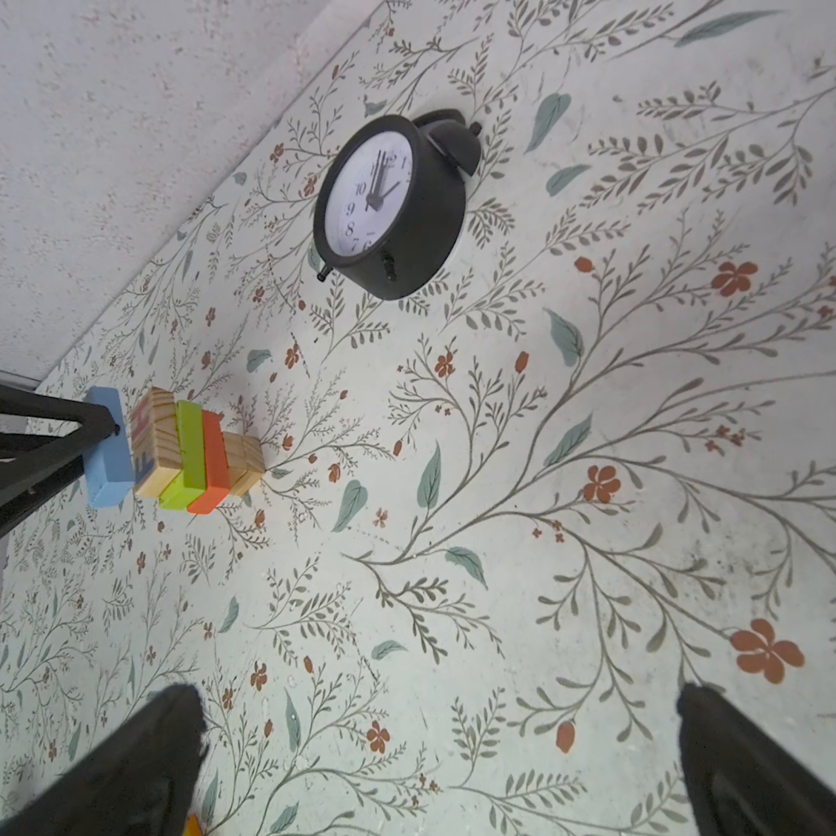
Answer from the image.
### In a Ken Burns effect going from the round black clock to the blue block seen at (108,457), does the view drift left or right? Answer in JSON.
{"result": "left"}

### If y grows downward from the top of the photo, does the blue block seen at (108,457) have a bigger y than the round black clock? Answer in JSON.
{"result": "yes"}

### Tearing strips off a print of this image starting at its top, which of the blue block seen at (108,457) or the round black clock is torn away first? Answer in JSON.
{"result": "the round black clock"}

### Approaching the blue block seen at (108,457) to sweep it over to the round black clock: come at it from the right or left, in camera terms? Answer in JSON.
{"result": "left"}

